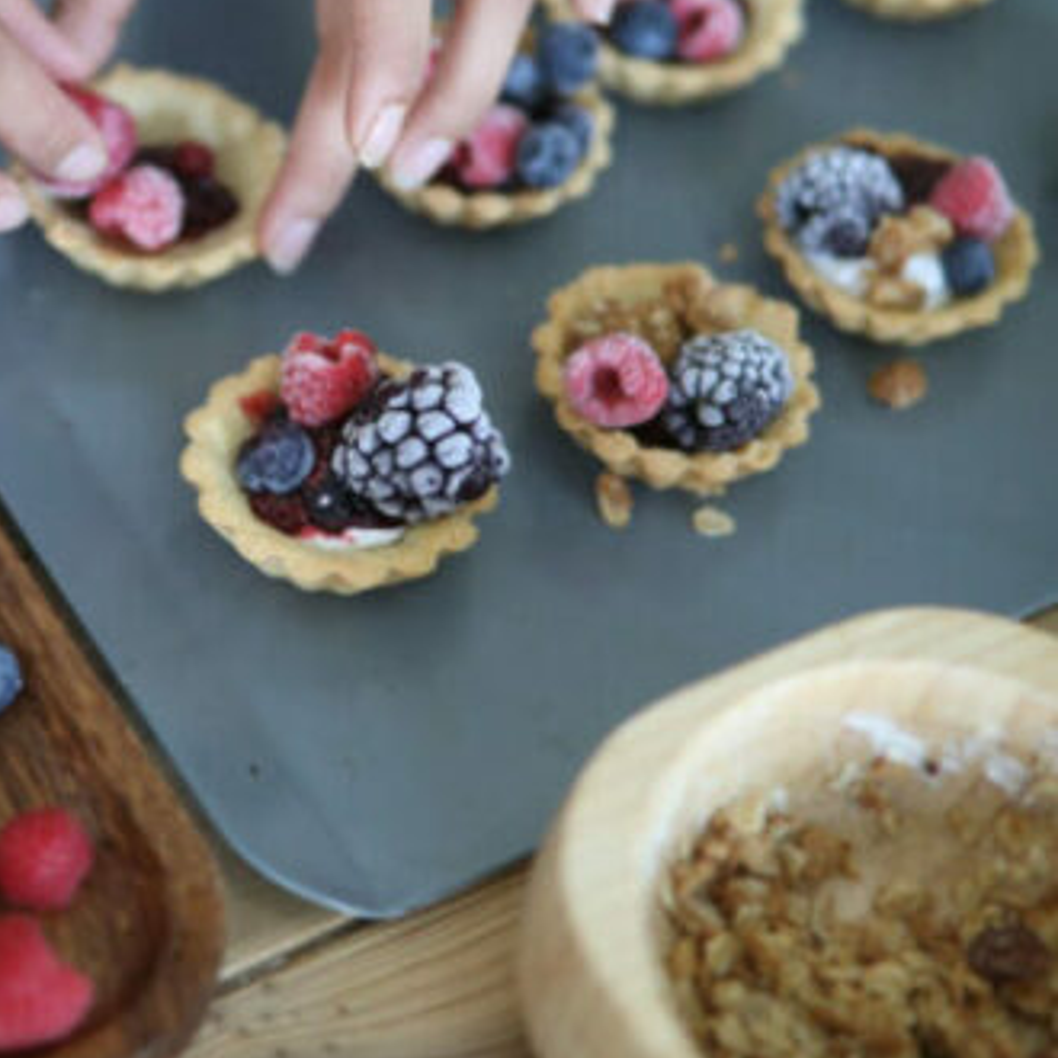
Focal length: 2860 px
Tell me the width of the frosted blackberry at pixel column 421, row 444 in the real world. Reply in plain English. To grasp the frosted blackberry at pixel column 421, row 444, the gripper must open about 25 mm.
how wide is the tart filled with berries at pixel column 344, row 463, more than 100 mm? Answer yes or no. No.
Estimate depth: the tart filled with berries at pixel column 344, row 463. Reply in plain English. Seen from the camera, the tart filled with berries at pixel column 344, row 463 lies at a depth of 513 mm.
